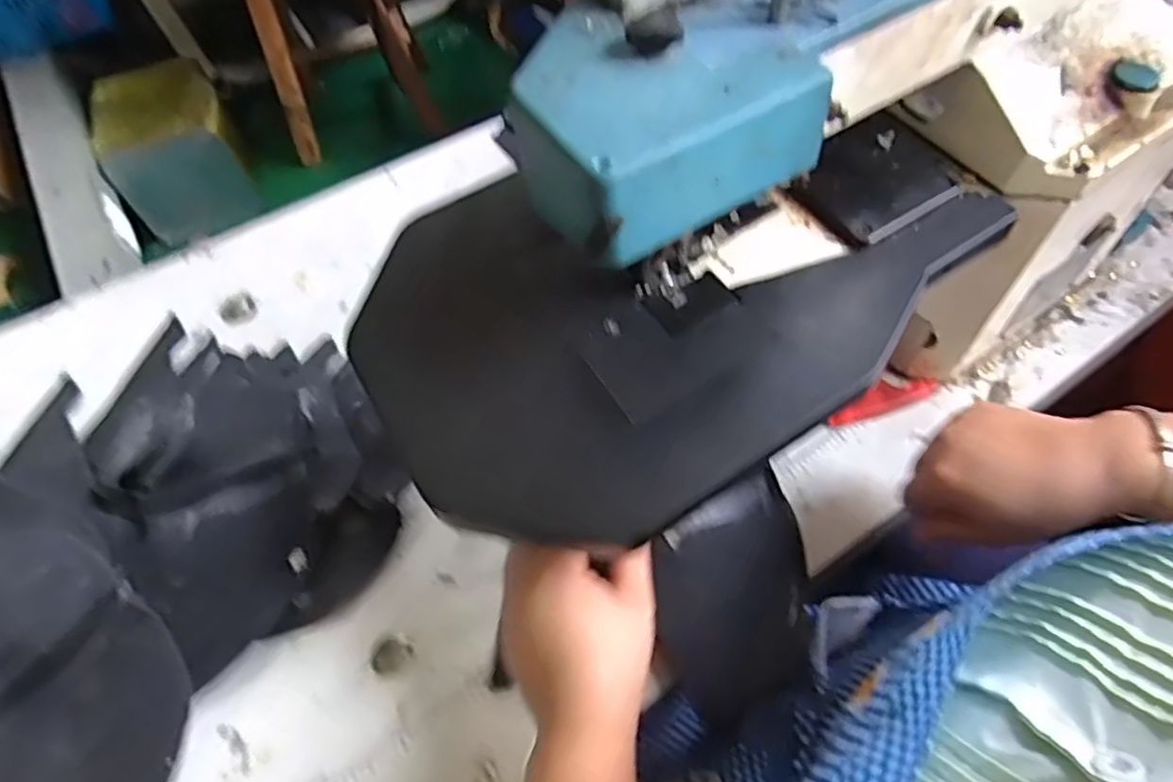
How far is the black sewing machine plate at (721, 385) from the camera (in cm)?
37.0
